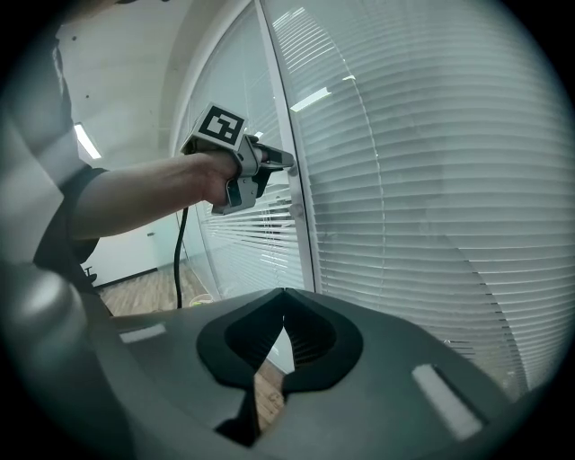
**Question:** Seen from the camera, which is farther off, point (374, 152) or point (210, 250)?
**Answer:** Point (210, 250).

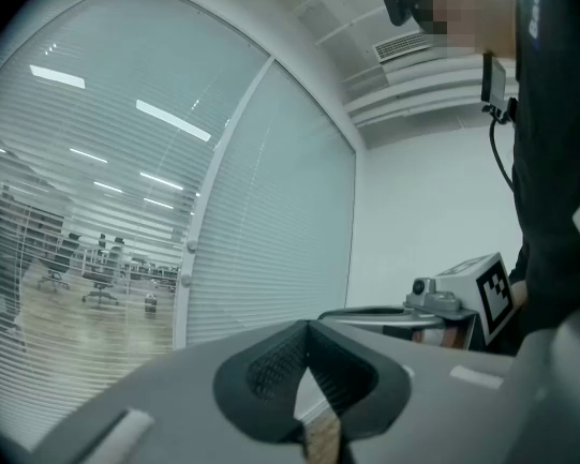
**Question:** Seen from the camera, which is farther off, point (205, 190) or point (444, 311)?
**Answer:** Point (205, 190).

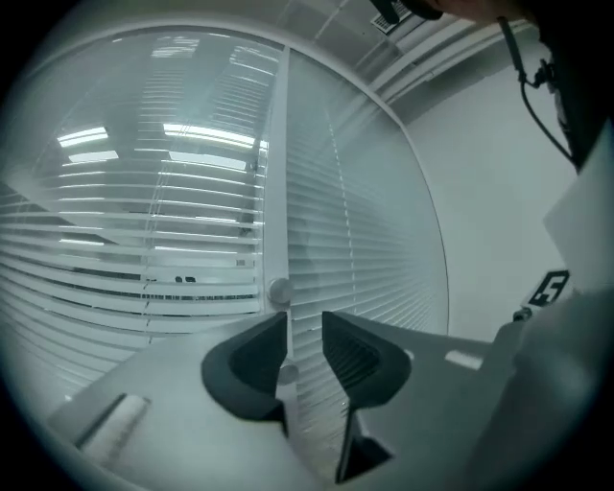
**Question:** Seen from the camera, which is farther off, point (299, 343) or point (381, 167)?
**Answer:** Point (381, 167).

